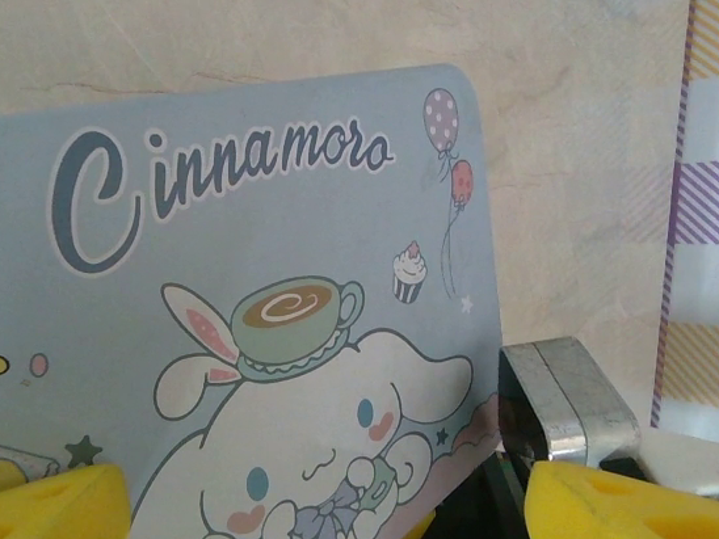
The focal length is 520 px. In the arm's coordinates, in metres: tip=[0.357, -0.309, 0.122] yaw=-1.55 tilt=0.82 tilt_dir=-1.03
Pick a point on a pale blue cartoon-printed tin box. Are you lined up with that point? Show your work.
Pale blue cartoon-printed tin box: pixel (222, 294)
Spot straight below the gripper: (250, 453)
Offset right in the picture ≈ -0.007 m
Offset up in the picture ≈ 0.035 m
Picture right, in the arm's axes = (cos(yaw), sin(yaw)) = (cos(-1.55), sin(-1.55)) = (0.021, -1.000)
Picture up, in the arm's axes = (-sin(yaw), cos(yaw)) = (1.000, 0.021)
Move = offset right × picture right + offset up × picture up = -0.007 × (0.021, -1.000) + 0.035 × (1.000, 0.021) = (0.035, 0.008) m
New position = tip + move = (0.357, -0.309) + (0.035, 0.008) = (0.392, -0.301) m
Length of the move = √(0.035² + 0.008²) = 0.036 m
Lined up (within 0.02 m)? 0.036 ≥ 0.02, so no
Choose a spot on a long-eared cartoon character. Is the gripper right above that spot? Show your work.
Long-eared cartoon character: pixel (305, 463)
Spot straight below the gripper: (250, 453)
Offset right in the picture ≈ 0.015 m
Offset up in the picture ≈ -0.006 m
Picture right, in the arm's axes = (cos(yaw), sin(yaw)) = (cos(-1.55), sin(-1.55)) = (0.021, -1.000)
Picture up, in the arm's axes = (-sin(yaw), cos(yaw)) = (1.000, 0.021)
Move = offset right × picture right + offset up × picture up = 0.015 × (0.021, -1.000) + (-0.006) × (1.000, 0.021) = (-0.006, -0.015) m
New position = tip + move = (0.357, -0.309) + (-0.006, -0.015) = (0.351, -0.324) m
Length of the move = √((-0.006)² + (-0.015)²) = 0.016 m
Lined up (within 0.02 m)? 0.016 < 0.02, so yes
